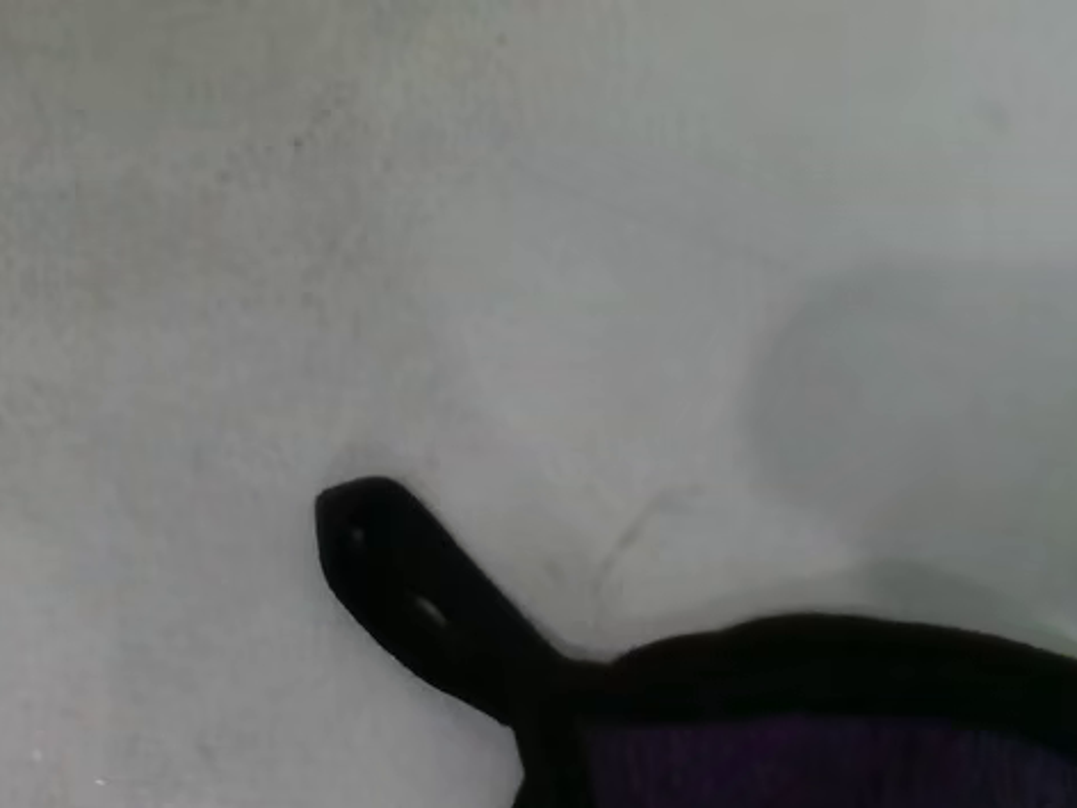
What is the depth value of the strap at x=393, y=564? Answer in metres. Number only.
0.194
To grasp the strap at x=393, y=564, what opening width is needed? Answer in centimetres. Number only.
1.7
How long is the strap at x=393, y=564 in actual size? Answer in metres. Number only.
0.042
